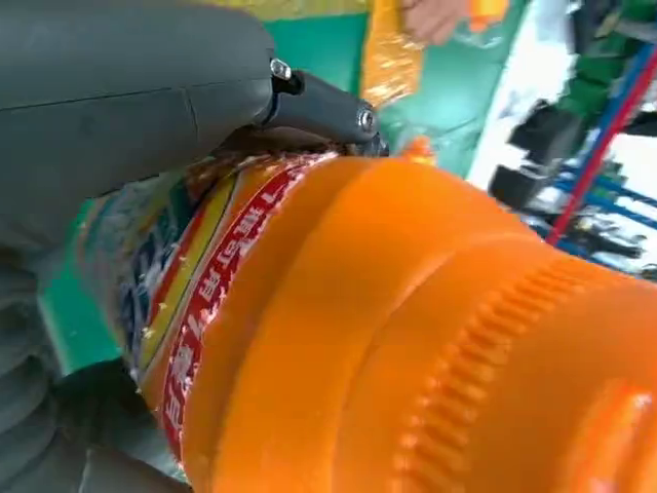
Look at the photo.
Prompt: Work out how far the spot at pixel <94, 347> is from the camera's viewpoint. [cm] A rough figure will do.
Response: 37 centimeters

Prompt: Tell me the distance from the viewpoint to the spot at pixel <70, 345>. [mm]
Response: 355 millimeters

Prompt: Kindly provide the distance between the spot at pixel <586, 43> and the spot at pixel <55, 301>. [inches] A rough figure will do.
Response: 41 inches

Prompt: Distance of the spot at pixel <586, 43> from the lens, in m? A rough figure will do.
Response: 0.91 meters

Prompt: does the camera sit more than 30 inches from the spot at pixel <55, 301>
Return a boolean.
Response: false

